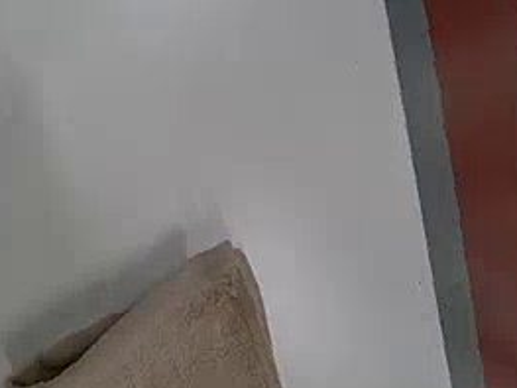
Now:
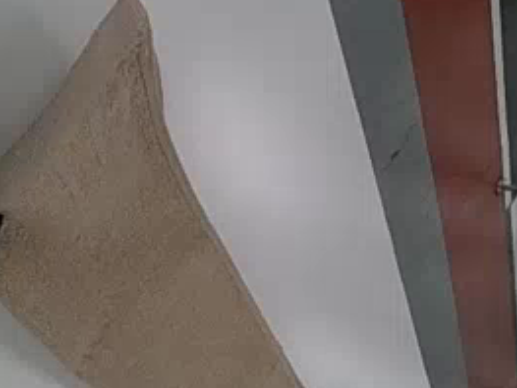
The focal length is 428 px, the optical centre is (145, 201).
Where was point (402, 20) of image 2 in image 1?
[452, 189]
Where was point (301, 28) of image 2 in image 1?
[379, 174]
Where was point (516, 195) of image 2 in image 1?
out of view
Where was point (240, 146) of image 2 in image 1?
[296, 293]
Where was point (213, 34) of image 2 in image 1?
[284, 161]
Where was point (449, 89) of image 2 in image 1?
[500, 267]
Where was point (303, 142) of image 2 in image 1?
[368, 302]
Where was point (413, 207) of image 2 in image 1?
out of view
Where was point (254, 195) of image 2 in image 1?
[303, 356]
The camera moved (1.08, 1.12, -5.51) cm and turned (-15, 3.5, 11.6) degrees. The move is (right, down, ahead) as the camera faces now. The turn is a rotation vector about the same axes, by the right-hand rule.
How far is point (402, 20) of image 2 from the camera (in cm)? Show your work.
Same point in image 1: (452, 189)
Lens distortion: small
With the camera's turn undone = (452, 189) rotated by (15, -3.5, -11.6) degrees = (411, 15)
Disparity in x = 411 − 402 = 9 px, too small to triangulate
Depth by eye ≈ 189.2 cm
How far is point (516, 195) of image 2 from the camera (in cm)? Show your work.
Same point in image 1: out of view, so can't triangulate
Depth by eye ≈ 312.3 cm
